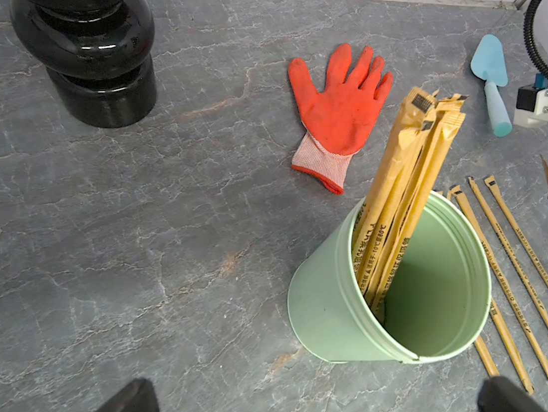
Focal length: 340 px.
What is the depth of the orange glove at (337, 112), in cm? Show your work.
Physical size ~ 10.9 cm
Edges: (294, 93), (372, 129)
Size in pixels = sqrt((372 - 294)**2 + (129 - 93)**2) = 86 px
Distance = focal length * physical size / size in pixels = 340 * 10.9 / 86 = 43.1 cm
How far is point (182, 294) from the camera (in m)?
0.309
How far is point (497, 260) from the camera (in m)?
0.435
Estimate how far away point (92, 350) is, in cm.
27.4
